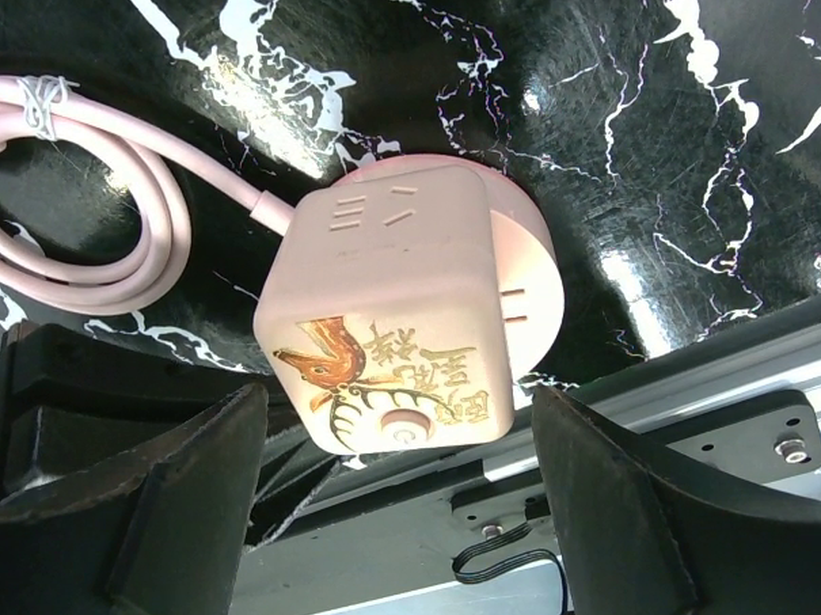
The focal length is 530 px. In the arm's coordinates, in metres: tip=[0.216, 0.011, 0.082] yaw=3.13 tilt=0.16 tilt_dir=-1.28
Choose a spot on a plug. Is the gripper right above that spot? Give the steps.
Plug: at (391, 312)
Spot straight below the gripper: (409, 249)
Gap right in the image ≈ 0.001 m
Gap up in the image ≈ 0.042 m (as if seen from straight overhead; perspective puts the point's pixel below the landing spot)
Image right, in the arm's axes = (cos(yaw), sin(yaw)) = (cos(3.13), sin(3.13)) = (-1.000, 0.012)
Image up, in the arm's axes = (-sin(yaw), cos(yaw)) = (-0.012, -1.000)
Move = gap right × image right + gap up × image up = 0.001 × (-1.000, 0.012) + 0.042 × (-0.012, -1.000) = (-0.002, -0.042) m
Goal = tip + move = (0.216, 0.011) + (-0.002, -0.042) = (0.214, -0.031) m
Length of the move = √((-0.002)² + (-0.042)²) = 0.042 m
Lined up (within 0.02 m)? 0.042 ≥ 0.02, so no
